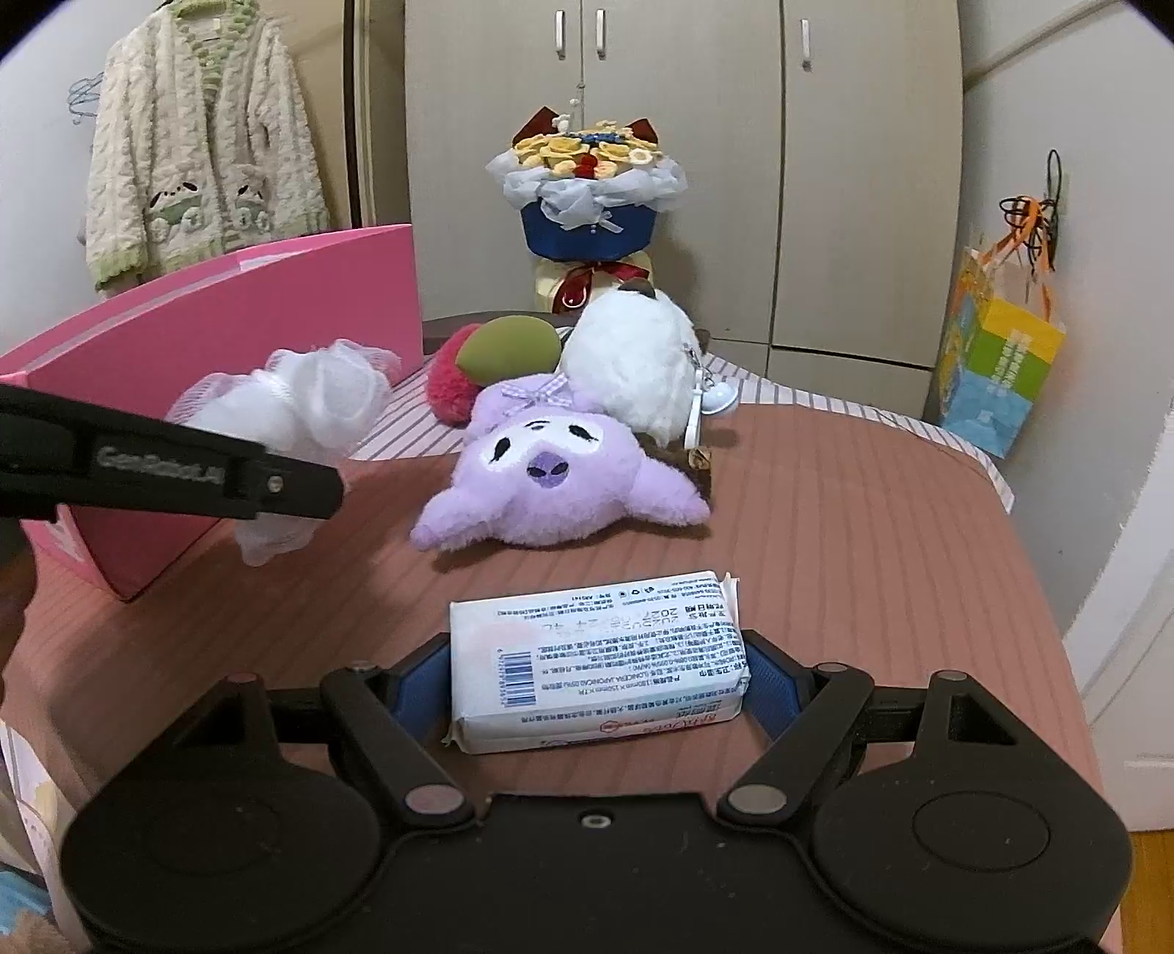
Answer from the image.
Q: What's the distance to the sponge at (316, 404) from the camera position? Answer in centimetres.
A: about 16 cm
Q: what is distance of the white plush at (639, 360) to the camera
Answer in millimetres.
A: about 245 mm
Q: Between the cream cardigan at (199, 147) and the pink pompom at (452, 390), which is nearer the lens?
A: the pink pompom
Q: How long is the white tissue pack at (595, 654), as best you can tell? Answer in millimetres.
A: about 68 mm
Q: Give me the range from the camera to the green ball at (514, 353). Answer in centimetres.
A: about 26 cm
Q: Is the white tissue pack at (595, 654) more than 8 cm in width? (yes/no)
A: no
